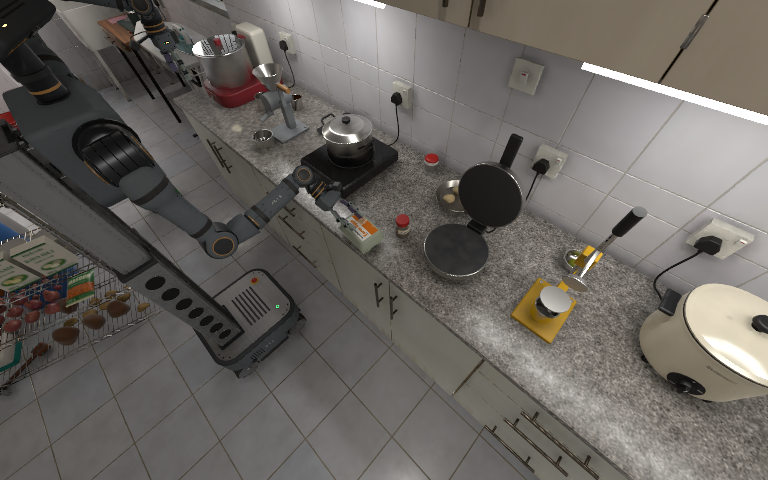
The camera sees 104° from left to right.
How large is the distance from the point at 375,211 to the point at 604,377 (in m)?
0.895

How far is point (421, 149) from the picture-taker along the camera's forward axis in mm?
1414

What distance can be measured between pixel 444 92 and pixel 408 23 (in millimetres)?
263

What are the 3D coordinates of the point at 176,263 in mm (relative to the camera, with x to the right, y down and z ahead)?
(-1455, 165, 2109)

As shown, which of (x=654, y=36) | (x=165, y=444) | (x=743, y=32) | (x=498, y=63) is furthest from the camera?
(x=165, y=444)

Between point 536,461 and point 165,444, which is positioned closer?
point 536,461

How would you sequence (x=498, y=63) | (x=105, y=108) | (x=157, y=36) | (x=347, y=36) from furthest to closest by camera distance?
(x=347, y=36) > (x=157, y=36) > (x=498, y=63) > (x=105, y=108)

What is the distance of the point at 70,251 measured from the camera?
55.20 inches

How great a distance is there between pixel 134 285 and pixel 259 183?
78.1 cm

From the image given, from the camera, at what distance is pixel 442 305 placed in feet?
3.171

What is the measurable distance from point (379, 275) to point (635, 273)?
87.1 centimetres

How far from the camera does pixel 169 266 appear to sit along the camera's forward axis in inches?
43.27

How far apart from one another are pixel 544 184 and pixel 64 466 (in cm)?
249.2

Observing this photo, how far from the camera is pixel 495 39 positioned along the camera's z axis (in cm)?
89.5

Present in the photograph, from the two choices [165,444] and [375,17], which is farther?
[165,444]

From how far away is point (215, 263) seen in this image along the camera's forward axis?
2.097 metres

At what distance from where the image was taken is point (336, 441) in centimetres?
146.4

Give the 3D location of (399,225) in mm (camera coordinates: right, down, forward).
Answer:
(55, -51, 1063)

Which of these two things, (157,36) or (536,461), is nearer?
(157,36)

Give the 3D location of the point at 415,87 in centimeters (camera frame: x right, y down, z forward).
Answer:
(12.7, -61.6, 121.6)

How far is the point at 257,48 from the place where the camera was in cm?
166.7

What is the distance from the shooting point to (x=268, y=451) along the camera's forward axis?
4.756 feet

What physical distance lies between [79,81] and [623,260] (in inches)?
66.91
